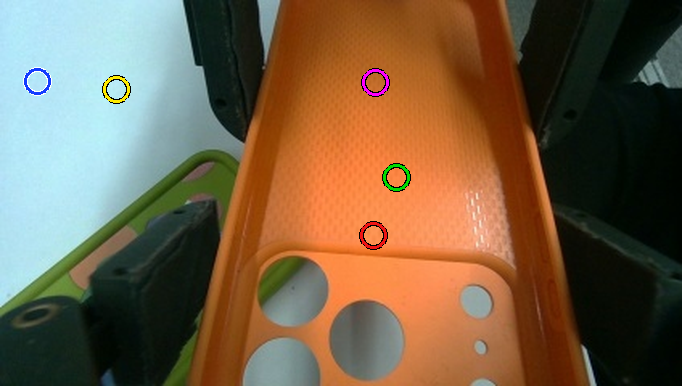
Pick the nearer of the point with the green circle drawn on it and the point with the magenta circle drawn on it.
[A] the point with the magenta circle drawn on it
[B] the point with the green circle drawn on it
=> B
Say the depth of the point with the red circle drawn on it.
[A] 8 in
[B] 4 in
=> B
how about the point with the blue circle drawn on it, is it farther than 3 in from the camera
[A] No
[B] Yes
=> B
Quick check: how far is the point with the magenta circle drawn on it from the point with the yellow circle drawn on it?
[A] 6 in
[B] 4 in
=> A
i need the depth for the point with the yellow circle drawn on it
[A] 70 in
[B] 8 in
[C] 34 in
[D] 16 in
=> B
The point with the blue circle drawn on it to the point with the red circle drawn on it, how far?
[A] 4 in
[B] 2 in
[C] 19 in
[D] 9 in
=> D
